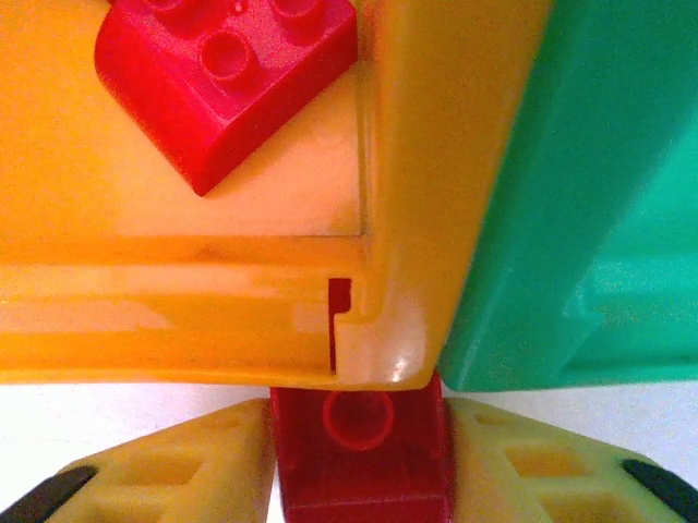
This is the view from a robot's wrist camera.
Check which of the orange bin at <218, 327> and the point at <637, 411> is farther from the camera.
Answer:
point at <637, 411>
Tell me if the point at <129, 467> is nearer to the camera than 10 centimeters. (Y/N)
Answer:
Y.
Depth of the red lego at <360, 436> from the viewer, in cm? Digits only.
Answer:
7.7
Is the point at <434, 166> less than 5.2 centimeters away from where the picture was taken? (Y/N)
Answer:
Y.
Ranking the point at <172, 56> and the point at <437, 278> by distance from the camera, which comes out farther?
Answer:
point at <172, 56>
